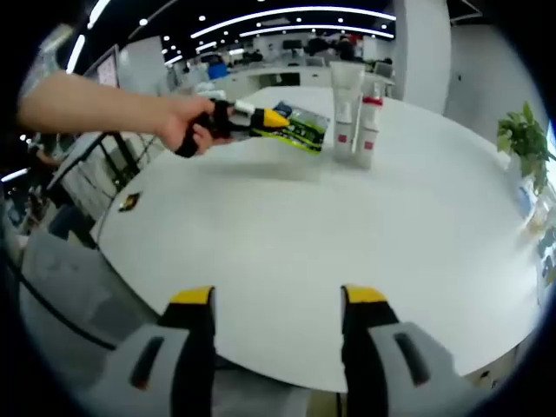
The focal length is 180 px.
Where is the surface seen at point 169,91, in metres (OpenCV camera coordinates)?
(-2.190, -2.331, 2.636)

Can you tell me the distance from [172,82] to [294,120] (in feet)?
12.89

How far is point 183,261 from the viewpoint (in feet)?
0.69

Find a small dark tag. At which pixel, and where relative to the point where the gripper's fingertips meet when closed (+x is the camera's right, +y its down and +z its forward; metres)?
[129,202], offset (-0.355, -0.065, 0.188)

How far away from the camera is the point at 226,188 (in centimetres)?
30.6

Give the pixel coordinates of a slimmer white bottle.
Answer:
(370, 122)

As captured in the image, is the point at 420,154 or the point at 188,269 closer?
the point at 188,269

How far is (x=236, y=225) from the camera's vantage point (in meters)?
0.25

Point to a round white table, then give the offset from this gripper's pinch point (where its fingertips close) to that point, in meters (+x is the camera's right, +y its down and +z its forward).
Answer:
(347, 234), offset (0.077, -0.020, 0.091)

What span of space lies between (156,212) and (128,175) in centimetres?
168.5

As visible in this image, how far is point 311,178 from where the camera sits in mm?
304

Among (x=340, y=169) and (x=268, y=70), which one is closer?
(x=340, y=169)

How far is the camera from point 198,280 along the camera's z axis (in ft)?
0.63

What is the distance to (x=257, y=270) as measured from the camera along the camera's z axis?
198 millimetres

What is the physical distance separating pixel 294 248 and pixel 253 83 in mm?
2794

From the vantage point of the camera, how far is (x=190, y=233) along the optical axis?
0.799 feet

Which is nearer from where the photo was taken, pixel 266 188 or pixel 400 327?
pixel 400 327

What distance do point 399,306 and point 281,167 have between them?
293 millimetres

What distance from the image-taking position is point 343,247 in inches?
8.19

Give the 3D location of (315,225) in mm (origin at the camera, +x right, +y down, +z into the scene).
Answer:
(49, 24, 236)

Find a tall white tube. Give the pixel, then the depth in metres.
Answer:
(346,104), 0.254 metres
